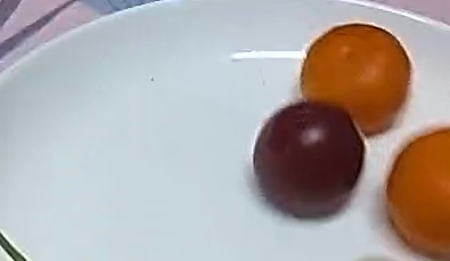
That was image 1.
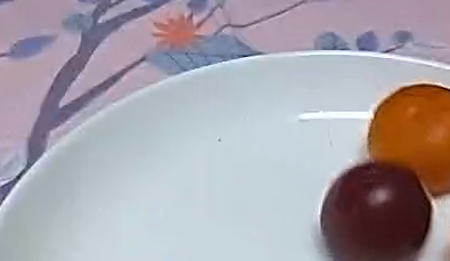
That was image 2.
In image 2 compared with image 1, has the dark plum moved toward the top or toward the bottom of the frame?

Toward the bottom

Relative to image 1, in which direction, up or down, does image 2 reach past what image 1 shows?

Up

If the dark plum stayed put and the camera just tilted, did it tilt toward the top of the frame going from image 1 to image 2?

Yes

